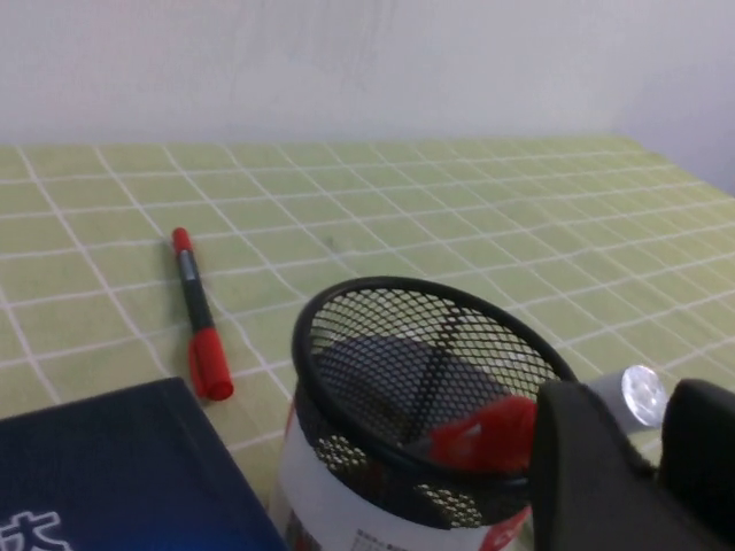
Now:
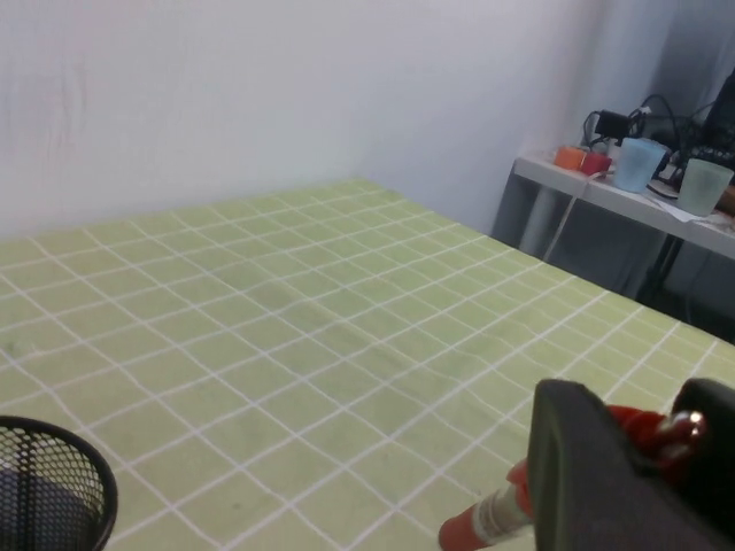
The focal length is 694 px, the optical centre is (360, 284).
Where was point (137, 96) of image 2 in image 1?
[444, 14]
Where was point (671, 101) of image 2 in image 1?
out of view
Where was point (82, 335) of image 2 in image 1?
[387, 243]
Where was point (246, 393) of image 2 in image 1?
[553, 330]
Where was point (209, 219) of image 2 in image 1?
[481, 154]
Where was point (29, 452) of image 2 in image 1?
[453, 327]
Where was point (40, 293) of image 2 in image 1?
[343, 197]
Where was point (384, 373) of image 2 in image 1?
[693, 340]
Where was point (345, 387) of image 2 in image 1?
[654, 345]
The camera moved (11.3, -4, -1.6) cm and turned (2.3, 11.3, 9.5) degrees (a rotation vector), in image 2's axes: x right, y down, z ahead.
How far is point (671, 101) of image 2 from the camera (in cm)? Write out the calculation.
Match in image 1: out of view, so can't triangulate
Depth ≈ 178.6 cm
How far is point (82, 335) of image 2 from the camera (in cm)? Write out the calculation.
Match in image 1: (387, 243)
Lens distortion: small
Without the rotation = (387, 243) rotated by (-2.3, -11.3, -9.5) degrees = (245, 278)
Parallax in x = 245 − 82 = 163 px
Pixels from centre = 245 − 360 = -115 px
Depth = (focal length × move right − pixels from centre × move ahead) / parallax = (694 × 11.3 − (-115) × (-1.6)) / 163 = (7842.2 − 184) / 163 = 7658.2 / 163 = 47.0 cm
